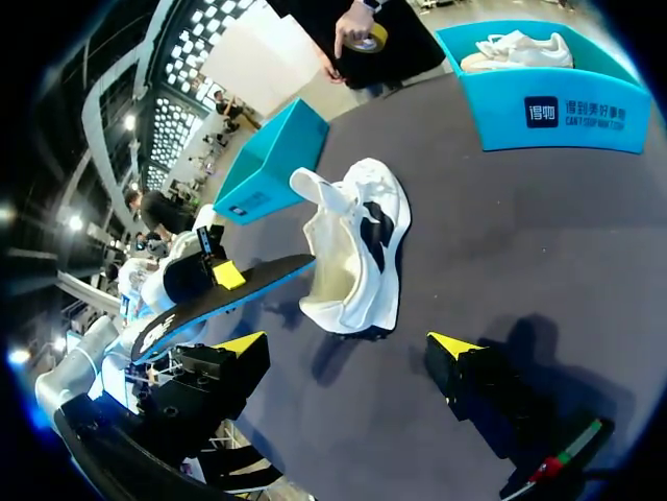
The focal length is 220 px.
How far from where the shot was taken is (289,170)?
0.484 meters

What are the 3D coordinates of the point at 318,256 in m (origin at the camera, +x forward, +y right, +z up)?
(0.279, -0.038, 0.001)

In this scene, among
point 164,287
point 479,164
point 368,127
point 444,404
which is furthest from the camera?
point 368,127

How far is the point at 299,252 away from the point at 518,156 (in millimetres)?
453

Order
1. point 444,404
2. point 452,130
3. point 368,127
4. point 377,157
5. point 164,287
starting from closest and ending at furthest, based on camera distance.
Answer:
point 444,404, point 164,287, point 452,130, point 377,157, point 368,127

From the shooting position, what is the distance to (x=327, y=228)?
0.267 m

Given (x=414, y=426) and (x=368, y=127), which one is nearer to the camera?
(x=414, y=426)

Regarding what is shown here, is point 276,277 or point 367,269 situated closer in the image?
point 276,277

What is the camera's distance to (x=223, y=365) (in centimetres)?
6.3

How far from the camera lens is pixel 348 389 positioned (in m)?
0.283

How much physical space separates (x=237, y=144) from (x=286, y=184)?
6010mm

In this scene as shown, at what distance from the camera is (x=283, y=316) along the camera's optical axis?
0.423 m

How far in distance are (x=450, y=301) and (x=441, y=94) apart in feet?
1.493

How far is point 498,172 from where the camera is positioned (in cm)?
25.0

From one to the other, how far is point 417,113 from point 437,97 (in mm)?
70

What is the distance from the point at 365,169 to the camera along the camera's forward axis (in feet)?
0.995

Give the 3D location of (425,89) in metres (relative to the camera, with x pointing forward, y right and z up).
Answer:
(0.407, 0.195, 0.420)

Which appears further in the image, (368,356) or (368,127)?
(368,127)

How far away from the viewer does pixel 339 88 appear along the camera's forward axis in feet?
9.262

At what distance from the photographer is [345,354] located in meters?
0.310

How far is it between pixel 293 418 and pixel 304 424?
0.105ft

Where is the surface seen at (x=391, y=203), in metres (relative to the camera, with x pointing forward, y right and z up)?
(0.304, 0.062, 0.077)

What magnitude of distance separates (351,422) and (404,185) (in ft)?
1.276
